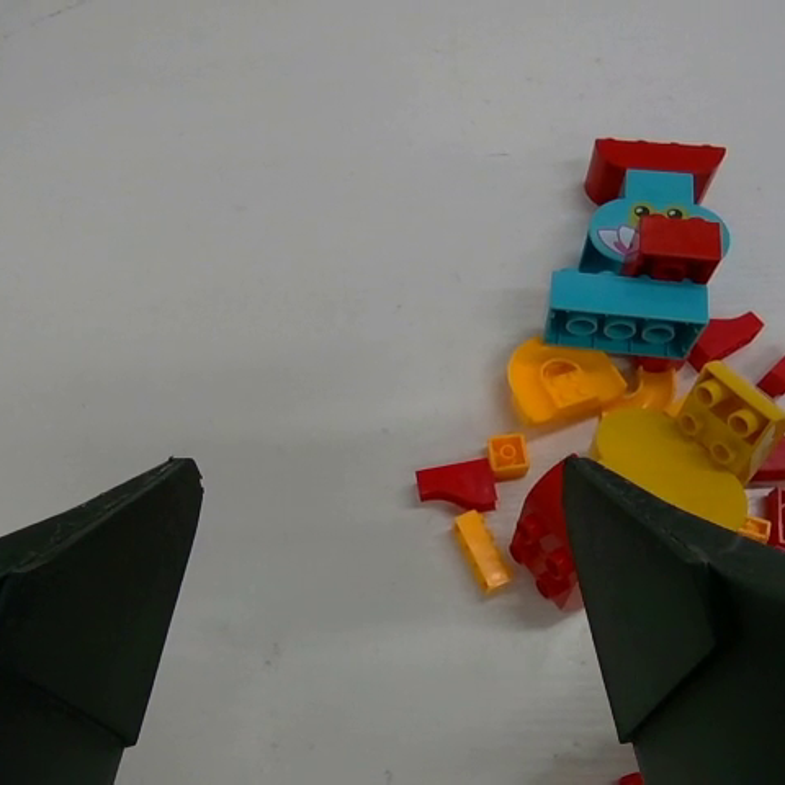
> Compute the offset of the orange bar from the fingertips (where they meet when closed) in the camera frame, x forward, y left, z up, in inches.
[4.2, -1.5, -1.7]
